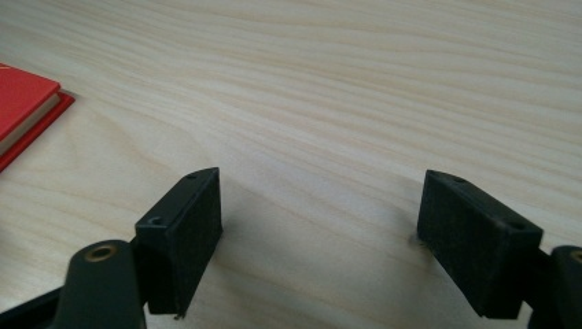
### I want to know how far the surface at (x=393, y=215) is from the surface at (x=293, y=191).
~3.7 centimetres

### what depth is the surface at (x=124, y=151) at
Estimated at 12.0 centimetres.

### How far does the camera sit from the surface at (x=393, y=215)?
10.7 centimetres.

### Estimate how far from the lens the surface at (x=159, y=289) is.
6.2 centimetres from the camera.

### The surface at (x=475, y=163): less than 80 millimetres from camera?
no

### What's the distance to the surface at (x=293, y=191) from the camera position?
The surface at (x=293, y=191) sits about 11.2 centimetres away.

